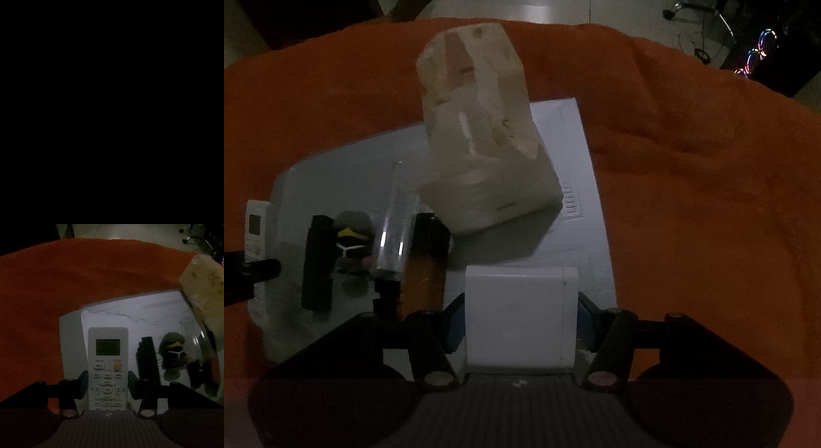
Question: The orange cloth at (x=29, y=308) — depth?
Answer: 25.5 cm

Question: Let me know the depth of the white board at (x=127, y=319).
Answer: 23.5 cm

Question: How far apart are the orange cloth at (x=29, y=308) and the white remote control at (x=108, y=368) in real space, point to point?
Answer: 24.0 cm

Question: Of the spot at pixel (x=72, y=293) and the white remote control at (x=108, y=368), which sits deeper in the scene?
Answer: the spot at pixel (x=72, y=293)

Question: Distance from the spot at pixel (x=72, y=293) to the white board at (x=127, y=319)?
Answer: 13.1 cm

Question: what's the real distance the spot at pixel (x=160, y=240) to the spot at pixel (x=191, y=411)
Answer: 155.1 cm

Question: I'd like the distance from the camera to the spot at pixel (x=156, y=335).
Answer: 22.4 cm

